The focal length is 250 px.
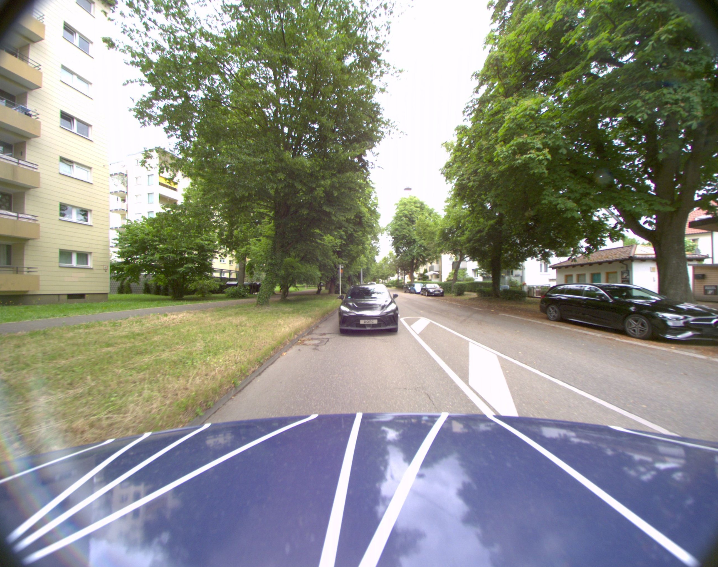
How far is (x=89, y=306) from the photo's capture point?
13455 millimetres

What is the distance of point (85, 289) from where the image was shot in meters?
15.4

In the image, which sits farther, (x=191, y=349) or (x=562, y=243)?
(x=562, y=243)

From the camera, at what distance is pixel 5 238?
12.3 metres

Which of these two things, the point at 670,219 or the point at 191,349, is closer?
the point at 191,349

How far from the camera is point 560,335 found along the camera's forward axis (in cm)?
742

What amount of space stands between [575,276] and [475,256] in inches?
433

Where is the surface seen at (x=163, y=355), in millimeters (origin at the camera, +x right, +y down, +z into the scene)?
(-3657, 1341, 4740)

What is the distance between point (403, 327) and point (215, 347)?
608 cm

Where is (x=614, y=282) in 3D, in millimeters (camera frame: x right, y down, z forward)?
(17855, -69, 17581)

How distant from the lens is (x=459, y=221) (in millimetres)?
16652

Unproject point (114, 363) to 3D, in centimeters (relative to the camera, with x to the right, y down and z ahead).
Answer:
(-403, 131, 418)

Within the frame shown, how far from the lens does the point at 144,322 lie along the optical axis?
343 inches

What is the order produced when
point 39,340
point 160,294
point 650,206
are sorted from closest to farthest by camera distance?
point 39,340 → point 650,206 → point 160,294

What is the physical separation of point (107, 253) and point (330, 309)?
1528cm

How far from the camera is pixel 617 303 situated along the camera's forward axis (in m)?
7.20

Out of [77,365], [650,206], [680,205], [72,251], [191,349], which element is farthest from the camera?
[72,251]

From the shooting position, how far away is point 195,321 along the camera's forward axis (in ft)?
29.8

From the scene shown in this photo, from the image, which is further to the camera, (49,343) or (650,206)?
(650,206)

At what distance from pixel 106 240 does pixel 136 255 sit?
1716mm

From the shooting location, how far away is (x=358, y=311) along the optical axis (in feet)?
24.5

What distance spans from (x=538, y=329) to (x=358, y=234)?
16.2 meters

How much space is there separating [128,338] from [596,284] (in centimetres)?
2654
